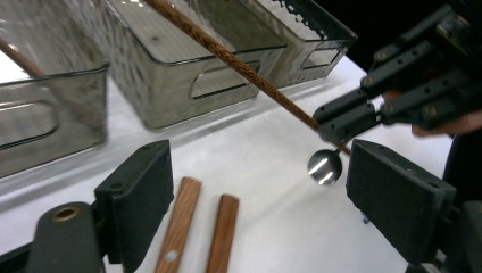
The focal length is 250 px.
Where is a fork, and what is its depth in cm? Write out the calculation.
Pixel: (223, 231)
Edge pixels: (214, 233), (232, 236)
Size in pixels = sqrt((232 - 214)^2 + (236 - 233)^2) = 18 px
Actual size ≈ 1.3 cm
Distance = focal length * actual size / size in pixels = 250 * 1.3 / 18 = 18.1 cm
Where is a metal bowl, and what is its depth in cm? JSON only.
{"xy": [325, 166], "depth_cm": 27.9}
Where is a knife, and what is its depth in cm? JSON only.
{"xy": [177, 222], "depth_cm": 17.3}
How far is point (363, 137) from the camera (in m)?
0.347
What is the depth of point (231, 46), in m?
0.322
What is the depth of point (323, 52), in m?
0.333
